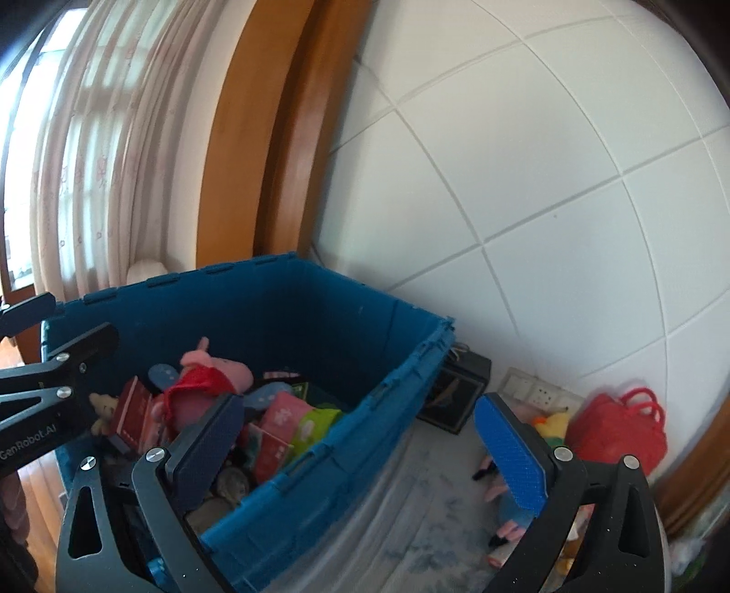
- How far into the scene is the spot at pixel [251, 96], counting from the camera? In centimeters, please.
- 57.2 cm
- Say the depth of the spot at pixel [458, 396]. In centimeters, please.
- 59.1 cm
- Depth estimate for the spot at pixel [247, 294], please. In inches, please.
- 21.3 in
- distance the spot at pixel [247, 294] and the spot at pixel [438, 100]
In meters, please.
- 0.640 m
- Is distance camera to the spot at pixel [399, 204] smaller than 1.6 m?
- yes
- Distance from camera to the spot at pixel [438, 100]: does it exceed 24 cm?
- yes
